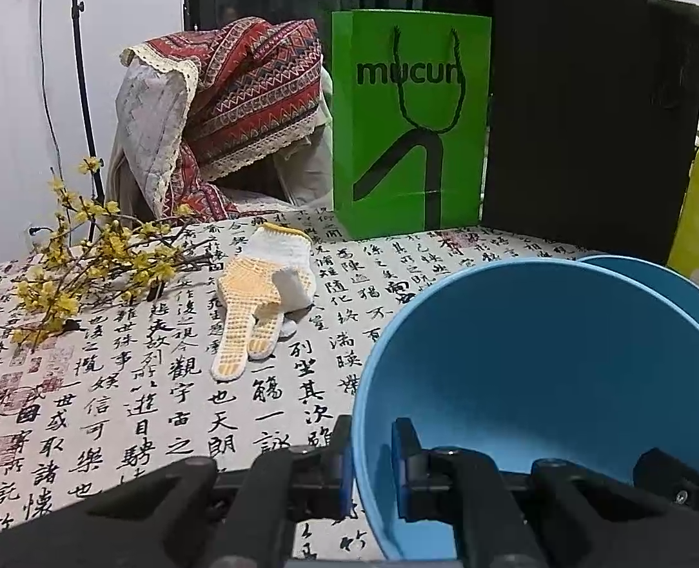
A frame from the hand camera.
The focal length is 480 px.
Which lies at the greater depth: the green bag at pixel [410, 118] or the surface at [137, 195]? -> The surface at [137, 195].
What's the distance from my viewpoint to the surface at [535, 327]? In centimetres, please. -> Roughly 19.3 centimetres.
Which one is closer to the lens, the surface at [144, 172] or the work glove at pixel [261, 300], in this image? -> The work glove at pixel [261, 300].
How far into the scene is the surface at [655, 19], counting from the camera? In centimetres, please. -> Roughly 40.4 centimetres.
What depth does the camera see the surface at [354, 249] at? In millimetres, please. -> Roughly 573 millimetres.
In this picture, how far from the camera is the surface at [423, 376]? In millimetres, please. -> Roughly 184 millimetres.
